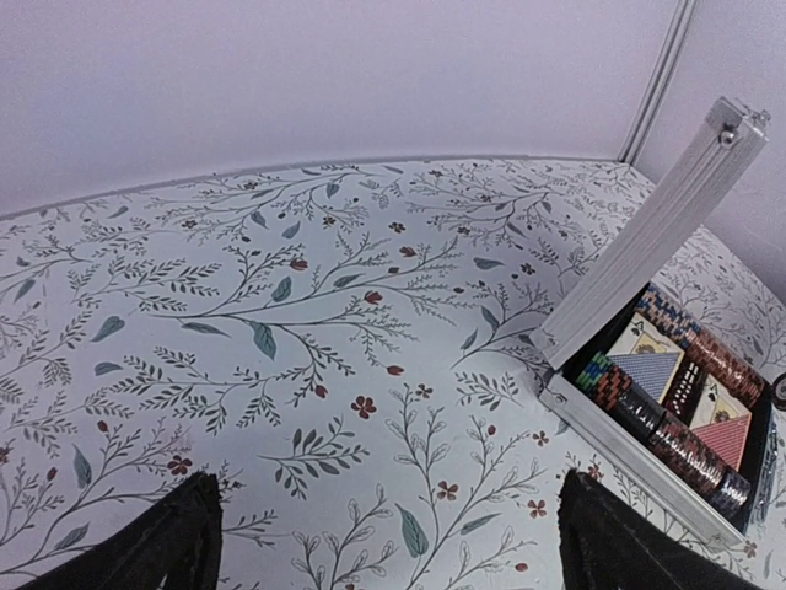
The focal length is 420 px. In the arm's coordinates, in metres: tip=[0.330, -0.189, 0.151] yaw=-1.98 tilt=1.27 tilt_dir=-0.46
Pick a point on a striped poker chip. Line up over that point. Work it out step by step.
Striped poker chip: pixel (672, 443)
Where the gripper would land: (345, 577)
Error right in the picture ≈ 0.221 m
Error up in the picture ≈ 0.068 m
Picture right, in the arm's axes = (cos(yaw), sin(yaw)) = (cos(-1.98), sin(-1.98)) = (-0.398, -0.917)
Picture up, in the arm's axes = (-sin(yaw), cos(yaw)) = (0.917, -0.398)
Move = error right * picture right + error up * picture up = 0.221 * (-0.398, -0.917) + 0.068 * (0.917, -0.398) = (-0.026, -0.230) m
Goal = tip + move = (0.330, -0.189) + (-0.026, -0.230) = (0.304, -0.419) m
Distance to move = sqrt((-0.026)^2 + (-0.230)^2) = 0.231 m
Lined up before moving (within 0.02 m)? 0.231 >= 0.02, so no
